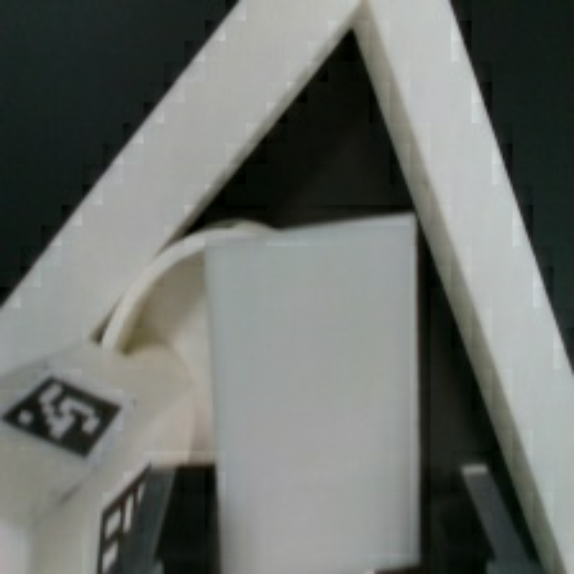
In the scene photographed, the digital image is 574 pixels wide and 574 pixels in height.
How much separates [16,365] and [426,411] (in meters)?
0.149

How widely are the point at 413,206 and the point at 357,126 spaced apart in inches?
1.10

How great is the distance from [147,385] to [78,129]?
0.068 meters

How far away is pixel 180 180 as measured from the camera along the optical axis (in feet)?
0.418

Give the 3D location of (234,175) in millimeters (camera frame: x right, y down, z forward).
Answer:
(-22, -23, 157)

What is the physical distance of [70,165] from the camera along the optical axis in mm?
156

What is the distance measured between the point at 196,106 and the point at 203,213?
0.036 meters

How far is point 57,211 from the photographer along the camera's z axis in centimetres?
15.7

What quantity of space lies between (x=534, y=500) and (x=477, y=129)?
0.079 metres

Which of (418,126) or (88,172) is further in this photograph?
(88,172)

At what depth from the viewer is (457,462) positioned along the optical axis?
0.167 meters

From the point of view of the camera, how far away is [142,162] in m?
0.127

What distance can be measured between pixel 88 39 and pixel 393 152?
4.62 inches

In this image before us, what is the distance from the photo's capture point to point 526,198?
6.15 inches

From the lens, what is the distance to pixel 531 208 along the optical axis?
0.157 m

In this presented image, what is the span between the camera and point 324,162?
15.6cm

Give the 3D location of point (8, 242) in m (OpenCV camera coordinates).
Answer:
(-0.110, -0.009, 0.158)

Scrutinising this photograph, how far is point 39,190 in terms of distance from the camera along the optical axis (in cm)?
15.6

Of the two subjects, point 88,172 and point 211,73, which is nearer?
point 211,73

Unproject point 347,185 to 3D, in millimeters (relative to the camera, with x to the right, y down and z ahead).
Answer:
(22, -21, 157)

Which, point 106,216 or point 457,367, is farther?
point 457,367
